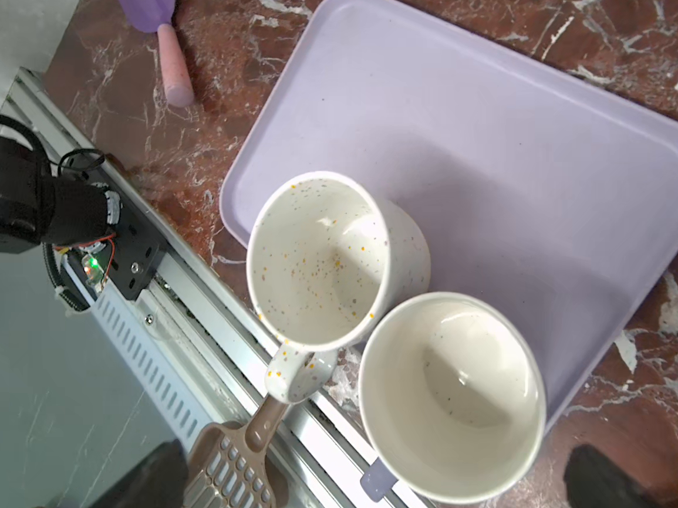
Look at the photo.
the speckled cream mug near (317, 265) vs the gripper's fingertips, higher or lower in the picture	higher
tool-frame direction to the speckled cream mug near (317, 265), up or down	down
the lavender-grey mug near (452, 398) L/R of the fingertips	right
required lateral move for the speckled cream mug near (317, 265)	left
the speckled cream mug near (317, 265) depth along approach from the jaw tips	18.8 centimetres
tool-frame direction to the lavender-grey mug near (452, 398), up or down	down
